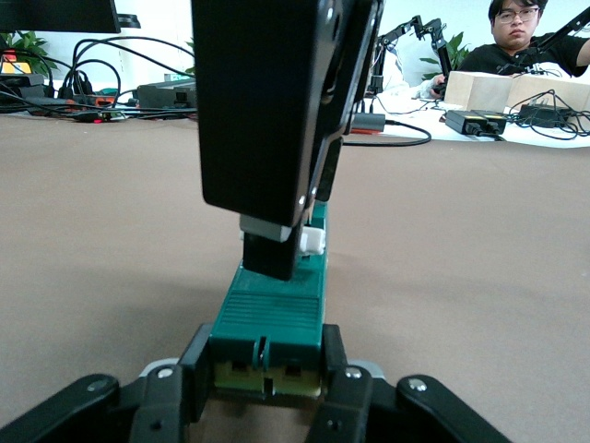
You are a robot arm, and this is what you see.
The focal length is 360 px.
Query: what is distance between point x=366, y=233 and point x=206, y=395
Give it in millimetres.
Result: 173 mm
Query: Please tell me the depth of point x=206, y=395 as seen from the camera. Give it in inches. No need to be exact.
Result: 6 in
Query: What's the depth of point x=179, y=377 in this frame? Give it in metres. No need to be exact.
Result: 0.11 m
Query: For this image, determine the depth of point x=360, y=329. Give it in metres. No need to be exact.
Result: 0.18 m
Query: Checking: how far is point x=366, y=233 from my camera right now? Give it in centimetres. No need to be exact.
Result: 28 cm
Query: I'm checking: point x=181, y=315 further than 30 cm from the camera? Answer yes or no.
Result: No
